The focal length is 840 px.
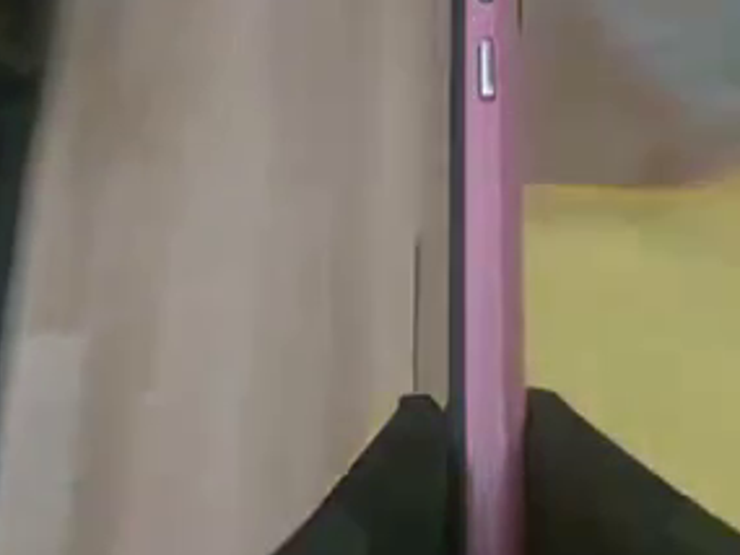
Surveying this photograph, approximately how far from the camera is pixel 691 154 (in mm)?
257

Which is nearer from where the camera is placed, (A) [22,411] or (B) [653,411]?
(B) [653,411]

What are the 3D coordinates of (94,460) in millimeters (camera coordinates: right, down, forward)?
(-94, 63, 292)

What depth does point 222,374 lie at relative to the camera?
0.29 m

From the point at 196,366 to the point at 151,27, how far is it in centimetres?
14.4

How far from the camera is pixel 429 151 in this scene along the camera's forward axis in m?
0.28

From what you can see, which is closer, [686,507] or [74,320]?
[686,507]

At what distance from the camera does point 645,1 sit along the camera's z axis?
0.28m

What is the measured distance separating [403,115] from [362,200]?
34mm

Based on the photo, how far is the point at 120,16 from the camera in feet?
1.15

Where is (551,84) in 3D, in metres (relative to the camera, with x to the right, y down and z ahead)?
(0.060, -0.064, 0.279)

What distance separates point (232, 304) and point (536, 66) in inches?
5.16

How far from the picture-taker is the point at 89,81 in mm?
344

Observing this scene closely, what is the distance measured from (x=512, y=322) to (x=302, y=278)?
192 mm

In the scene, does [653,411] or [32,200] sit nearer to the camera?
[653,411]

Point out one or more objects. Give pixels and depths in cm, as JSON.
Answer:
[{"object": "thin phone", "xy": [486, 278], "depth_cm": 10.0}]

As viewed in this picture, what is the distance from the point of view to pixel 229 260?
29.8cm

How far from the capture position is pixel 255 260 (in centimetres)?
29.4
